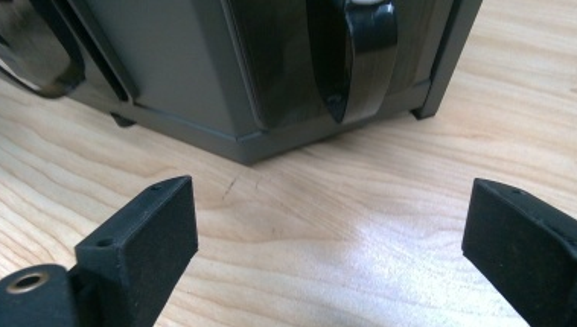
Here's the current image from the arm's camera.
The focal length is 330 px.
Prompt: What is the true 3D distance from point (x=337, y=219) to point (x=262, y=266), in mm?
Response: ~40mm

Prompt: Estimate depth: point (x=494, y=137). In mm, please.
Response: ~175mm

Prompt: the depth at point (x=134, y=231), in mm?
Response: ~67mm

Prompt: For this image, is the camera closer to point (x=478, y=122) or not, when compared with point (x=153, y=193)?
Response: no

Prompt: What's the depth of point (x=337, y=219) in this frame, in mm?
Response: ~155mm

